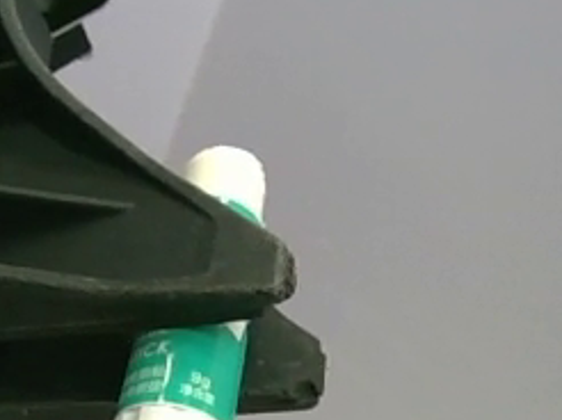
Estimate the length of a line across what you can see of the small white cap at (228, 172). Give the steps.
Physical size ≈ 1.5 cm
Edge pixels: (196, 157), (266, 190)
Size in the image = sqrt((266 - 196)^2 + (190 - 157)^2) = 77 px
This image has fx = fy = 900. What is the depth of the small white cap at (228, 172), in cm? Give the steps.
Depth = focal length * physical size / size in the image = 900 * 1.5 / 77 = 17.5 cm
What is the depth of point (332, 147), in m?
0.79
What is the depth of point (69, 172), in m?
0.17
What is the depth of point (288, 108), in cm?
82.5
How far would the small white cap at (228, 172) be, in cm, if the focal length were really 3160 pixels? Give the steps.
Depth = focal length * physical size / size in the image = 3160 * 1.5 / 77 = 61.6 cm
